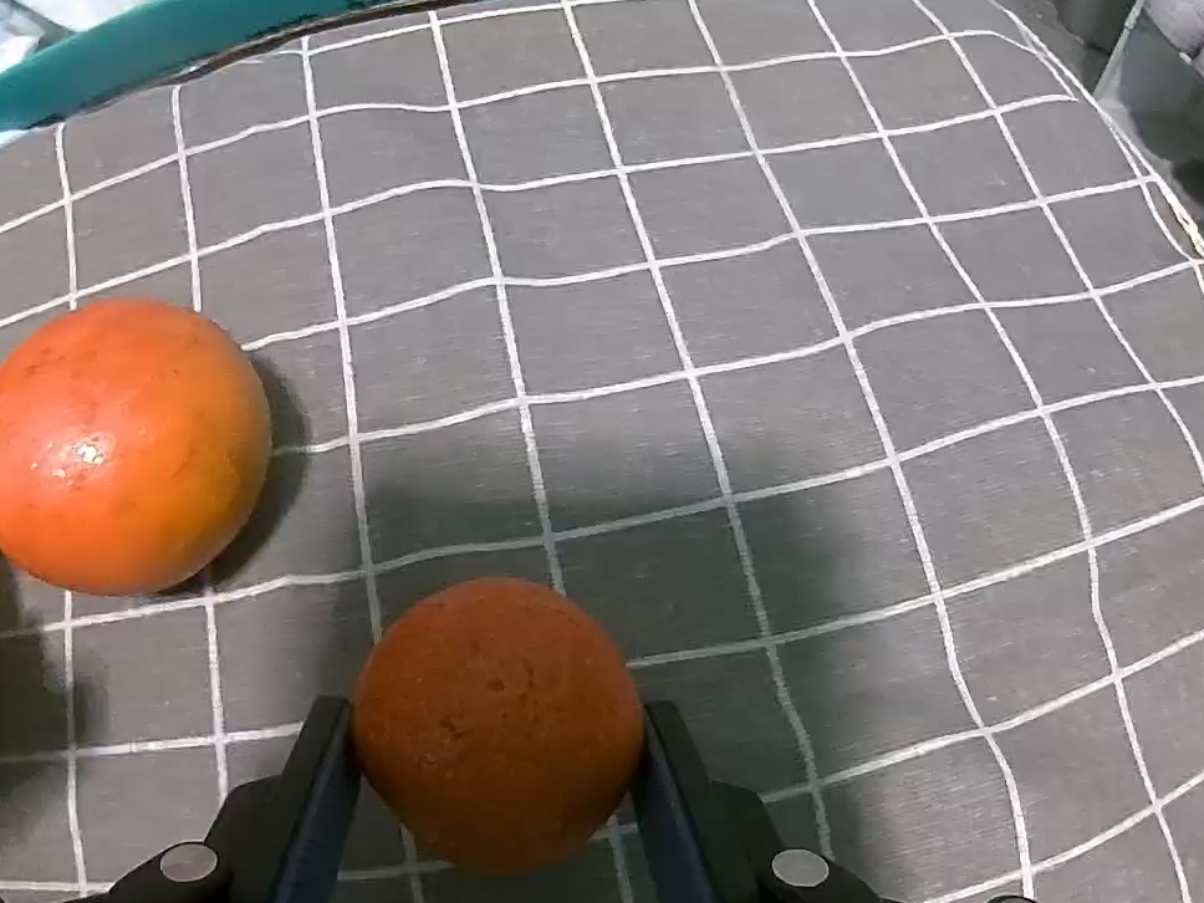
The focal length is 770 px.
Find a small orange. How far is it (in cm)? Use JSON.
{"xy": [499, 740], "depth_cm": 9.7}
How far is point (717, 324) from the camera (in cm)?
17.5
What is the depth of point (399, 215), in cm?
18.7
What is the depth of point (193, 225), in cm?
19.2
